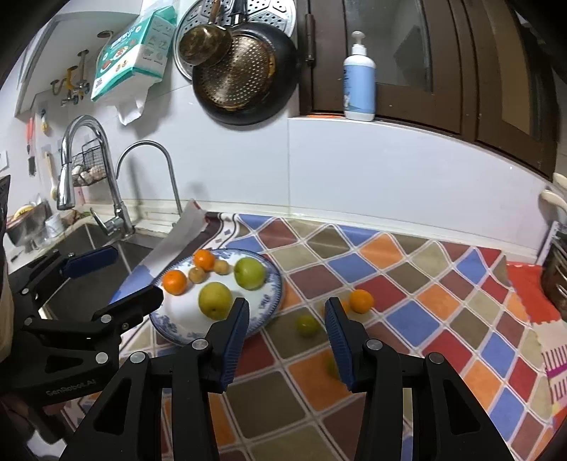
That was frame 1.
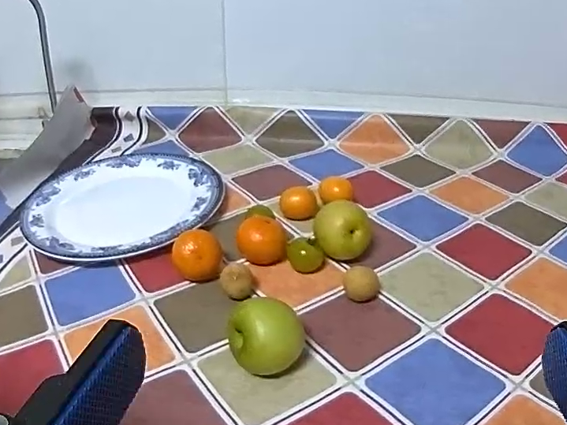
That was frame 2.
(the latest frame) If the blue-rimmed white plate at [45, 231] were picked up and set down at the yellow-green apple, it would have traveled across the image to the right.
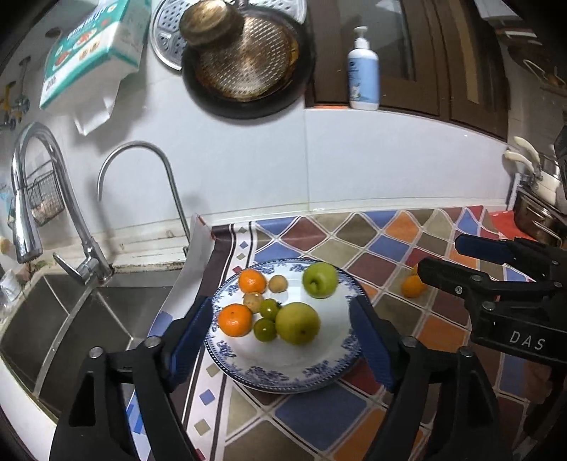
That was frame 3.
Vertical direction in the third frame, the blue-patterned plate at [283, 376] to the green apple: up.
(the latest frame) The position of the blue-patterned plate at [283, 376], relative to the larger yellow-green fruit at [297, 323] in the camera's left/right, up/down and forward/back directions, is 2cm left, 5cm down and 3cm back.
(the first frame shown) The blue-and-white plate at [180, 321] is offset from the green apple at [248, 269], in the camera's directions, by 10cm left, 7cm down and 5cm back.
